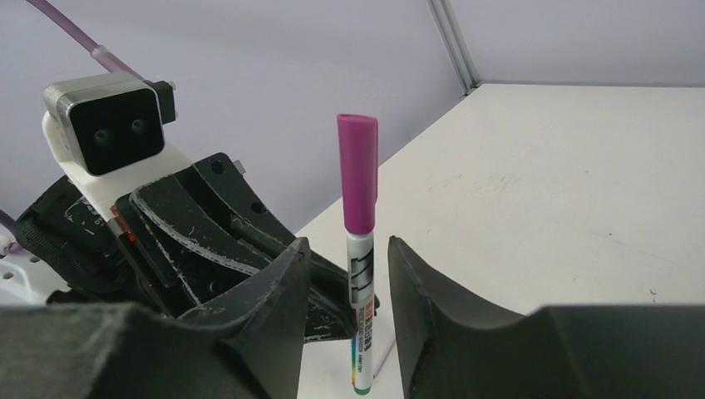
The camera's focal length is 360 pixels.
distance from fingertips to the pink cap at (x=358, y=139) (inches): 2.3
